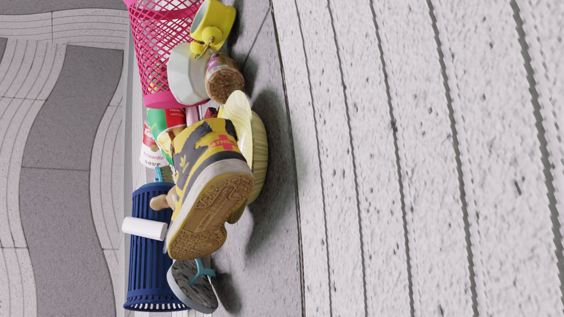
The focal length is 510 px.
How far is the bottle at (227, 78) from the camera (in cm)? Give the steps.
Edges: (222, 52), (222, 104)
Actual size parallel to the image plane ≈ 8.5 cm
Apparent size = 104 - 52 = 52 px
Depth = focal length * actual size / apparent size = 510 * 8.5 / 52 = 83.4 cm
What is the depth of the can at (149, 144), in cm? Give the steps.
Edges: (144, 120), (167, 165)
Actual size parallel to the image plane ≈ 13.7 cm
Apparent size = sqrt((167 - 144)^2 + (165 - 120)^2) = 51 px
Depth = focal length * actual size / apparent size = 510 * 13.7 / 51 = 137.0 cm
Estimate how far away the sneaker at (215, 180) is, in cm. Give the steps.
Edges: (216, 118), (206, 256)
Actual size parallel to the image plane ≈ 18.8 cm
Apparent size = sqrt((216 - 206)^2 + (256 - 118)^2) = 138 px
Depth = focal length * actual size / apparent size = 510 * 18.8 / 138 = 69.5 cm
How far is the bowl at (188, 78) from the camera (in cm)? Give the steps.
Edges: (188, 42), (188, 106)
Actual size parallel to the image plane ≈ 11.6 cm
Apparent size = 106 - 42 = 64 px
Depth = focal length * actual size / apparent size = 510 * 11.6 / 64 = 92.4 cm
